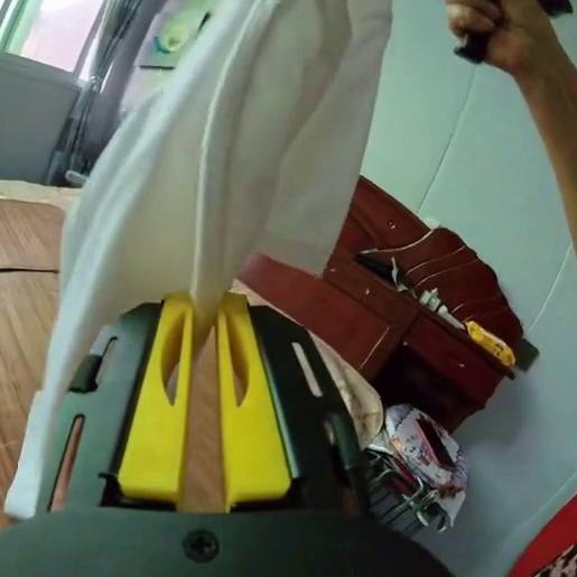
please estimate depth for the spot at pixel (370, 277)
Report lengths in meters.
1.209

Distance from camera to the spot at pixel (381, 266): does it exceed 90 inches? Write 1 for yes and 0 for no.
0

